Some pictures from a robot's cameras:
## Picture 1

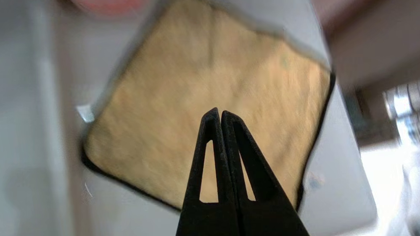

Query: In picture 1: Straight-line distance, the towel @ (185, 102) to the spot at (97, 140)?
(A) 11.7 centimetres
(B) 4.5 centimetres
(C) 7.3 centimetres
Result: (A)
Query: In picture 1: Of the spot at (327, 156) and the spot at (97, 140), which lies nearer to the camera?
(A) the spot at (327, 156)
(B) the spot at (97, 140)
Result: (B)
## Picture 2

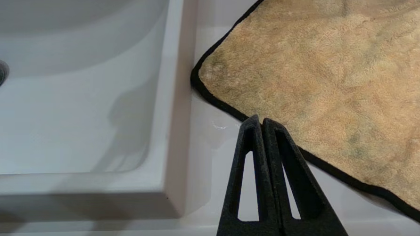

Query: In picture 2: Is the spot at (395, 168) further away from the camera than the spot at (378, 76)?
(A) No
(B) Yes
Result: (A)
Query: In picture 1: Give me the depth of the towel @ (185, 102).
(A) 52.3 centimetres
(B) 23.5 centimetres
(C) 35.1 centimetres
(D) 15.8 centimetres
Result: (C)
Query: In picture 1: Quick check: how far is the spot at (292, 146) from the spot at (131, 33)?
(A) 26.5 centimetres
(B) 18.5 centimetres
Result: (A)
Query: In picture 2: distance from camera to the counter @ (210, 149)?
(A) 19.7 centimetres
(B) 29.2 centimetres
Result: (B)
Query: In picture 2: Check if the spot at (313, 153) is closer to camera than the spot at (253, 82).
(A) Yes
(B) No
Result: (A)
